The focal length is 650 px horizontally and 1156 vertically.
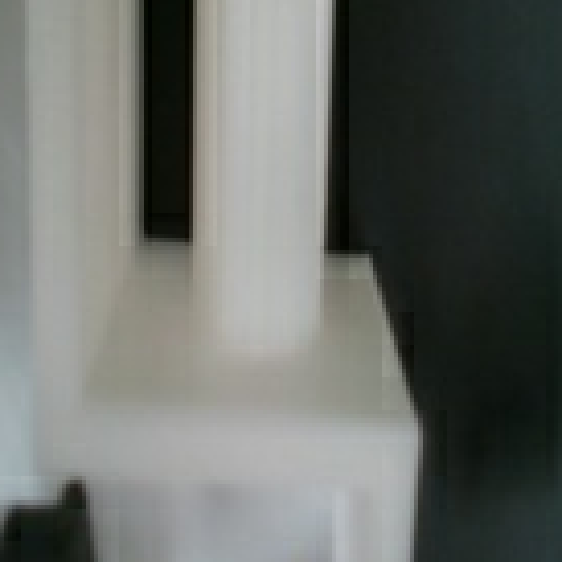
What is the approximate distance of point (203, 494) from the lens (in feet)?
0.299

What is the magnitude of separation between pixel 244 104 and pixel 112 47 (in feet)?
0.049

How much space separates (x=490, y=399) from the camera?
0.305 feet

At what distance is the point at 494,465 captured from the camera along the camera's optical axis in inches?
3.73

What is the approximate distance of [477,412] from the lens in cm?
9.3

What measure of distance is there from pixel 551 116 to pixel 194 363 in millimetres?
52

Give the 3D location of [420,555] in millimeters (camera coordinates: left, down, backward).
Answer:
(-21, 23, -97)

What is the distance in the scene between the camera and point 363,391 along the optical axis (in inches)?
2.58

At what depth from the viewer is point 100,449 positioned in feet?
0.200

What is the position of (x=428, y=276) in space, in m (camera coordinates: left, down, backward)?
(-0.020, 0.000, -0.089)

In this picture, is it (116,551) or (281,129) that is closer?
(281,129)

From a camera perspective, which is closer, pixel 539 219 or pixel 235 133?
pixel 235 133

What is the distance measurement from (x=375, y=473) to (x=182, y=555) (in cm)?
4.0

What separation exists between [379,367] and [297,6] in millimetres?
23

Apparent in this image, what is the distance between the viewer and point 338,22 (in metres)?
0.083

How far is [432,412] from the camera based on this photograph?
0.305 ft

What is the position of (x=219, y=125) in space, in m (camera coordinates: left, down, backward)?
(0.007, -0.009, -0.069)

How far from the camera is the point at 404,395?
0.066 m

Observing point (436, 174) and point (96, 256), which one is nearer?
point (96, 256)
